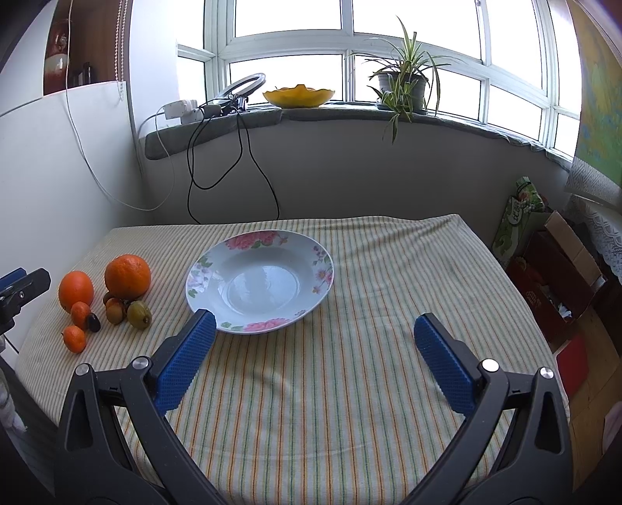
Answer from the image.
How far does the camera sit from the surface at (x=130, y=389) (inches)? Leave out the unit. 2
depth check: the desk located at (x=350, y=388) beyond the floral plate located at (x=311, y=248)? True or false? false
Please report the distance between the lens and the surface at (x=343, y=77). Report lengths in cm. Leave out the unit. 100
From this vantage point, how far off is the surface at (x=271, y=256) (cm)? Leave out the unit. 32
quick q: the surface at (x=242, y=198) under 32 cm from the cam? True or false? false
